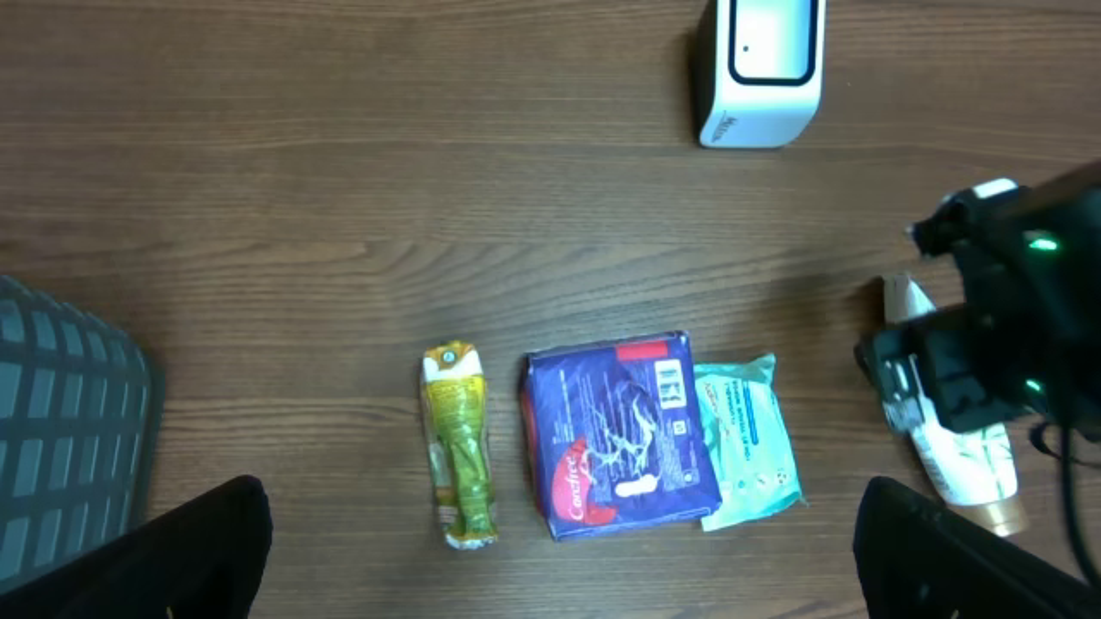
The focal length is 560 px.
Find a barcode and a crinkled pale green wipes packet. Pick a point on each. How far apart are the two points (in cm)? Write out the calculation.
Barcode: pixel (666, 368), depth ≈ 39.6 cm
Crinkled pale green wipes packet: pixel (747, 439), depth ≈ 41.9 cm
Gap in the image plane ≈ 8.6 cm
Depth gap = 41.9 - 39.6 = 2.3 cm
Straight-line distance = √(gap in the image plane² + depth gap²) = √(8.6² + 2.3²) = 8.9 cm
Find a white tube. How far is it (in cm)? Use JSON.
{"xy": [965, 458], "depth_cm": 40.9}
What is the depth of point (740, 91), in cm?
44.1
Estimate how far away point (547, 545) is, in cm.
41.9
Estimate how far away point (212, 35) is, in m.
0.474
